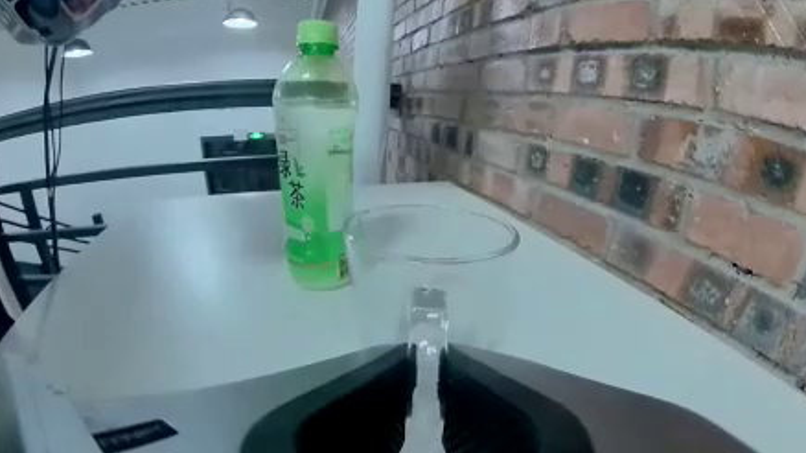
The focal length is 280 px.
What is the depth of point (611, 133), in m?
0.288
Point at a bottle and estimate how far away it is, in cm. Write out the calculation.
Pixel: (313, 161)
Opposite edges: (278, 154), (352, 154)
Apparent size = 352 − 278 = 74 px
Real size ≈ 6.0 cm
Distance = focal length × real size / apparent size = 280 × 6.0 / 74 = 22.7 cm
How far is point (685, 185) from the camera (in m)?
0.216
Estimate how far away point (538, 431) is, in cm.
5.3
